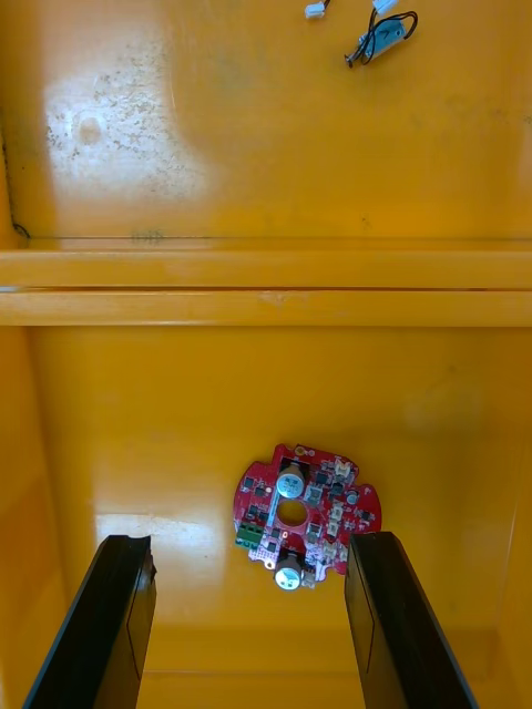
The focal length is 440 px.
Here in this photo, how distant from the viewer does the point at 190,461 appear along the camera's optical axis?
27.2 cm

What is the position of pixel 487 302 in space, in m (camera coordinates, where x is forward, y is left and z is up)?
(0.179, -0.096, 0.017)

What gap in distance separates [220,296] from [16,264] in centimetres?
8.6

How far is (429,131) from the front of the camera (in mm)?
223

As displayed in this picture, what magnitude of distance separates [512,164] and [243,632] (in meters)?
0.339

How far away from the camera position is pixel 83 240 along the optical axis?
0.792ft

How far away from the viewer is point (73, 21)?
214 millimetres

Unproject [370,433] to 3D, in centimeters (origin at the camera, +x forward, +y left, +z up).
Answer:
(26.5, -7.0, -5.5)

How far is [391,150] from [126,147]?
0.139 meters

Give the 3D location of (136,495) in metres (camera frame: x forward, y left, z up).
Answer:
(0.279, 0.076, -0.098)

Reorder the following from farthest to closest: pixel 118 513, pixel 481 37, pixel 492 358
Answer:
pixel 118 513 > pixel 492 358 > pixel 481 37

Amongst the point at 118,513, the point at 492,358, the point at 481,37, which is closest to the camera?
the point at 481,37

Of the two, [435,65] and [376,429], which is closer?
[435,65]

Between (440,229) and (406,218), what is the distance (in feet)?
0.065

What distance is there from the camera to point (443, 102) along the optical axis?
0.721ft

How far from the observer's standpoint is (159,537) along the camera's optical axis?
11.28 inches

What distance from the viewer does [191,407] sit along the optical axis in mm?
263

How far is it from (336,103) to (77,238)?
0.512 feet

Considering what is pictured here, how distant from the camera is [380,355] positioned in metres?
0.253

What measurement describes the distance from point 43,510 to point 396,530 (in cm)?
22.6

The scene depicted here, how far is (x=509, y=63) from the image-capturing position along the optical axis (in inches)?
8.45

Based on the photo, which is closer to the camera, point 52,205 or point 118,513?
point 52,205

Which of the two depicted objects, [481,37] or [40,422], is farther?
[40,422]
